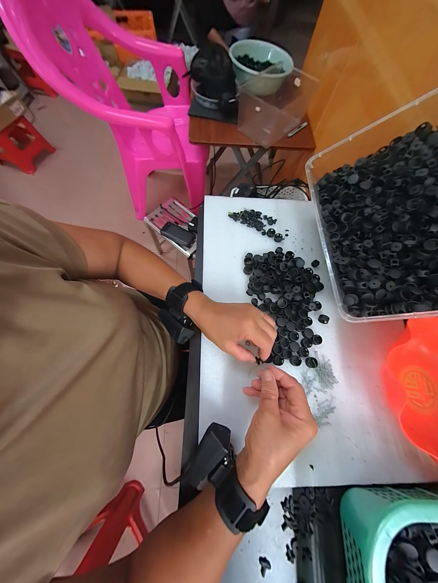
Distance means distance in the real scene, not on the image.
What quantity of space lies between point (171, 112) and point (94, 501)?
4.940 feet

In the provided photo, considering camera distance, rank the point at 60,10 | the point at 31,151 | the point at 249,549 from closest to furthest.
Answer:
the point at 249,549
the point at 60,10
the point at 31,151

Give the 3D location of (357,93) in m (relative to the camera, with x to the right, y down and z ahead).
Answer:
(0.559, -0.802, 0.757)

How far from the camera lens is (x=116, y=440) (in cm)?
20.9

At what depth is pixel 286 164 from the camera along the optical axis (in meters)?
1.388

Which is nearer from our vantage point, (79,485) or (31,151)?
(79,485)

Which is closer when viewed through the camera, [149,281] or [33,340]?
[33,340]

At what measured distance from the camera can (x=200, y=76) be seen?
0.864 meters

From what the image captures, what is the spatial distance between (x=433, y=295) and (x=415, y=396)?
0.597 ft

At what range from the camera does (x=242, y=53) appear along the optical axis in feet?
2.967

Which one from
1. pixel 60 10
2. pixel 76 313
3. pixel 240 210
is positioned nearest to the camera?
pixel 76 313

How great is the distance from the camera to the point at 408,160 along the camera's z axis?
0.940ft

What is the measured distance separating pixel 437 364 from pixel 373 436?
0.177 metres

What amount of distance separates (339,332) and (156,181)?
162.8 cm

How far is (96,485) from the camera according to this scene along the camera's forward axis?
18.4 cm

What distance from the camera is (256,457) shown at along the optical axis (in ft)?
0.674

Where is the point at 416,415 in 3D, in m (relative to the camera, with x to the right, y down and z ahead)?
(0.313, 0.197, 0.297)

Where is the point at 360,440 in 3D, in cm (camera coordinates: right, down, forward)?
(21.4, 22.5, 28.3)

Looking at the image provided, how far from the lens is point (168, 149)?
861mm

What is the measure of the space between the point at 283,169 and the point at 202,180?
2.600ft

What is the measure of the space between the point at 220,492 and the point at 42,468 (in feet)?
0.577

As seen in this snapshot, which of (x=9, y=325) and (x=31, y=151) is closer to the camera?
(x=9, y=325)

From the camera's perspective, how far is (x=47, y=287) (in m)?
0.182
